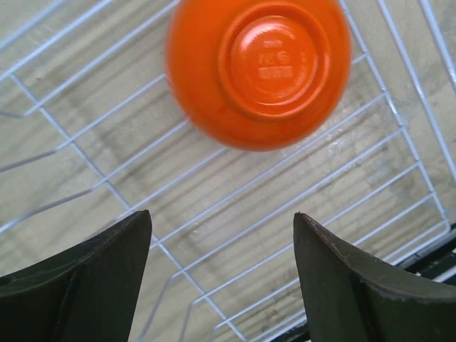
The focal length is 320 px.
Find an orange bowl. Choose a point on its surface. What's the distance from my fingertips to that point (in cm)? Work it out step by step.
Where the fingertips would meet: at (221, 218), depth ≈ 14.8 cm
Orange bowl: at (257, 51), depth ≈ 14.4 cm
Forward = object depth - fingertip depth = 14.4 - 14.8 = -0.4 cm
Right of the fingertips ≈ 1.7 cm
Down from the fingertips ≈ -7.5 cm
Total distance = sqrt(forward^2 + right^2 + down^2) = sqrt((-0.4)^2 + 1.7^2 + (-7.5)^2) = 7.7 cm
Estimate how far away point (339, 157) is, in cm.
25.4
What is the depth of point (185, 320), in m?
0.289
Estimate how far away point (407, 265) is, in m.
0.289
